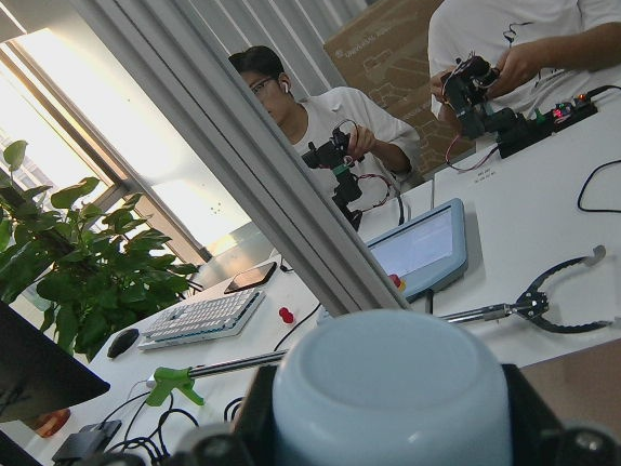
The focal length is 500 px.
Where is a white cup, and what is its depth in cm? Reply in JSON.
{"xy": [381, 388], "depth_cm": 11.3}
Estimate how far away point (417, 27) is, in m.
2.658
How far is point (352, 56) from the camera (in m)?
2.763
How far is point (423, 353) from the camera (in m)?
0.126
